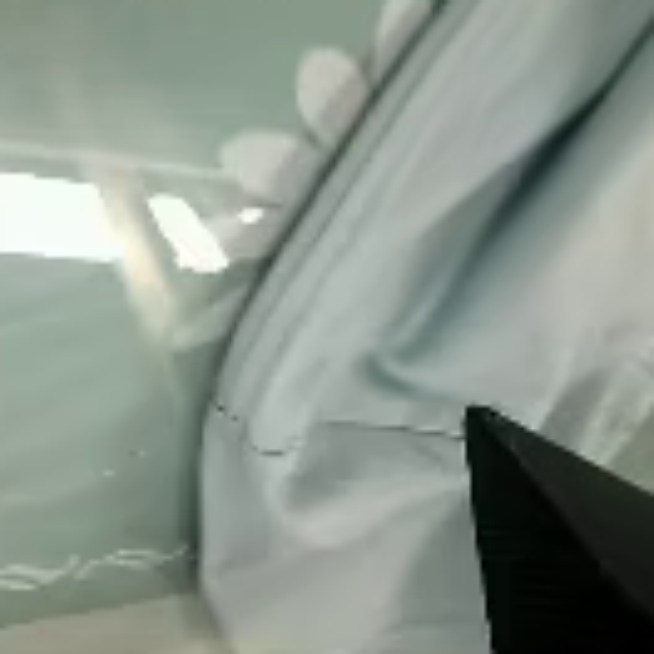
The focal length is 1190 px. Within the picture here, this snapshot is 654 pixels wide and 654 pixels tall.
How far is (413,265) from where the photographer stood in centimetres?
28.9

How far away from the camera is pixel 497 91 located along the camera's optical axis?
261mm

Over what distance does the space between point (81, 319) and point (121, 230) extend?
0.03 meters

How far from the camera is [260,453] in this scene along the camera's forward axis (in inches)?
12.23

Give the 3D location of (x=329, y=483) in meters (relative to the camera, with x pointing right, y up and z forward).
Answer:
(0.001, -0.044, 0.343)

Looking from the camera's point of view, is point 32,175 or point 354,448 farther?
point 354,448

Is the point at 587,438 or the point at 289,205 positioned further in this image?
the point at 587,438

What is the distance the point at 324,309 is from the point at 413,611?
0.694 ft

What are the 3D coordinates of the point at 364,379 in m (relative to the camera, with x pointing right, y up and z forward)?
(0.010, -0.014, 0.313)

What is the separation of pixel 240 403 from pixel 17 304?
75 millimetres

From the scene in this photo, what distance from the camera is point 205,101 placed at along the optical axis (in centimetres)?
21.9

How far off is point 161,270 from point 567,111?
104 mm

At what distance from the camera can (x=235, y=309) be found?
0.27 meters

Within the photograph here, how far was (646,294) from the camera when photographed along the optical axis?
14.73 inches

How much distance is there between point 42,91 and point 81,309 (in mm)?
60

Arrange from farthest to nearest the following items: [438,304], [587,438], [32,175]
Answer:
[587,438], [438,304], [32,175]

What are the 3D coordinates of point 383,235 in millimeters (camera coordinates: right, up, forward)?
(13, 21, 273)

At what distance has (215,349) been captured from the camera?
28.0 cm

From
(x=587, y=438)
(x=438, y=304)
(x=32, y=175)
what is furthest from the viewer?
(x=587, y=438)

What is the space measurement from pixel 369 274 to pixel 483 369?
0.237 ft

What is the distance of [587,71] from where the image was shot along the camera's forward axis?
0.27 m

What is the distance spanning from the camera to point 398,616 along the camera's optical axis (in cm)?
45.2
